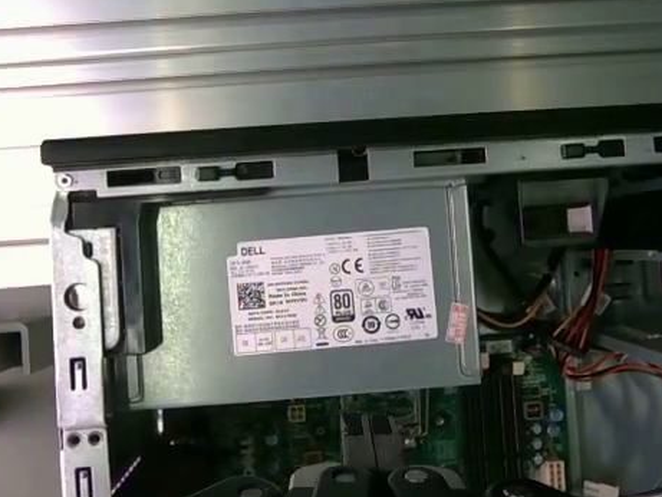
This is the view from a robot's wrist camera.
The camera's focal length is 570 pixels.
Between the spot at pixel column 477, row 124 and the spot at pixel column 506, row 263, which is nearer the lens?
spot at pixel column 477, row 124
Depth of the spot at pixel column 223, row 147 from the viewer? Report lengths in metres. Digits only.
0.204
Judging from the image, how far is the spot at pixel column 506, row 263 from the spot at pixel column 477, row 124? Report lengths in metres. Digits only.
0.182
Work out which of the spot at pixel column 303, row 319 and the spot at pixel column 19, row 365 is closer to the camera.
spot at pixel column 303, row 319
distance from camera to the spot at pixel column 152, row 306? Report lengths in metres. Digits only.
0.209
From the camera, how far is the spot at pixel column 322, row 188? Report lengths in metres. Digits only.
0.212
